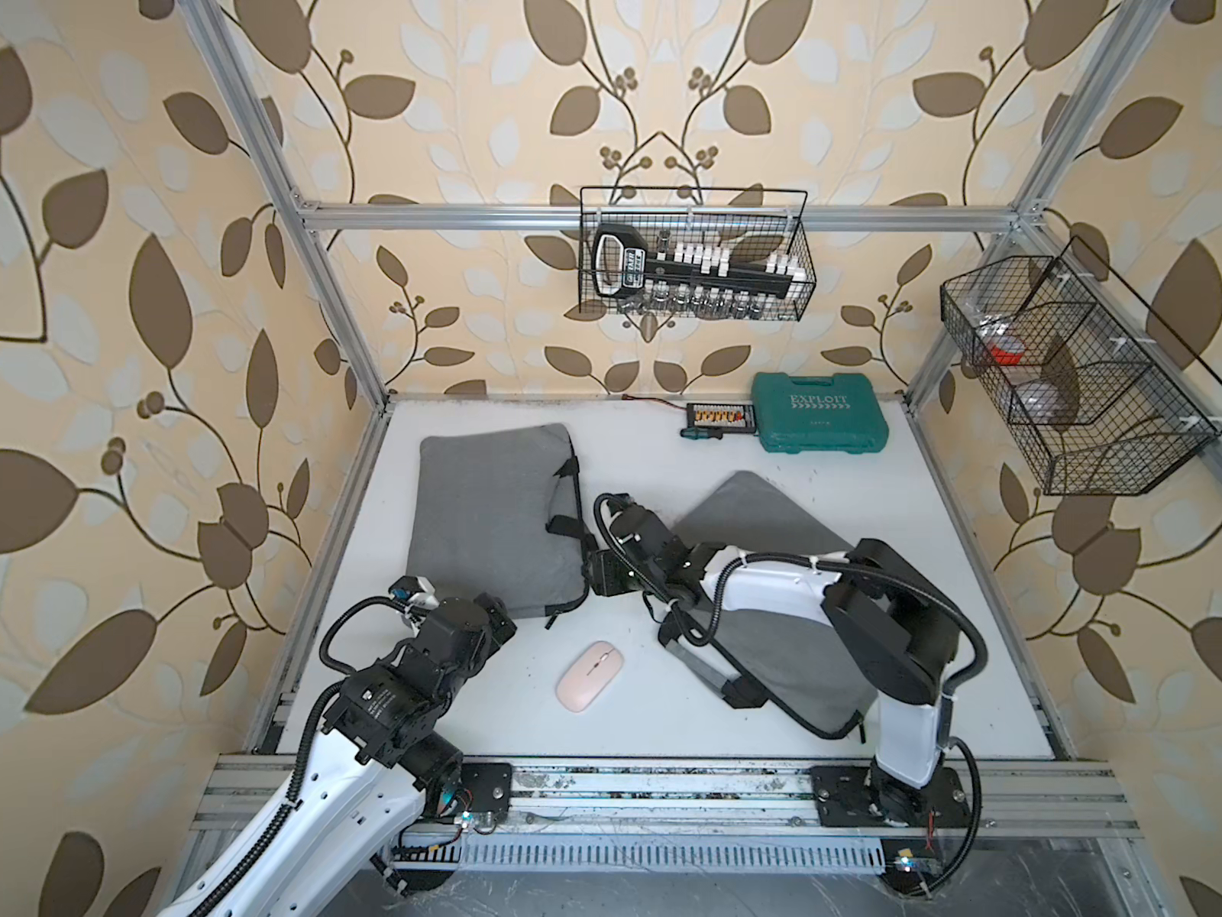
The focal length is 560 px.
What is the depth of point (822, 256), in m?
1.013
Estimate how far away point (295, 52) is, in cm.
77.7
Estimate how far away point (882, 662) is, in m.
0.494
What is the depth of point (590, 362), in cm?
120.7
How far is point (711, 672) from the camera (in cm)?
84.4
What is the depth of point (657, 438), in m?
1.170
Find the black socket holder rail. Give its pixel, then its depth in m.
(622, 267), 0.868 m
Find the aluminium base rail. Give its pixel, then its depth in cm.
(553, 800), 76.1 cm
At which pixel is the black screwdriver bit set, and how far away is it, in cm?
(704, 420), 117.3 cm
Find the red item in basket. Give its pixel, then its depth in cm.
(1005, 349), 82.4 cm
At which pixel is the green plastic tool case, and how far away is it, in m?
(842, 413), 1.143 m
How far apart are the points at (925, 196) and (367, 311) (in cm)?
102.1
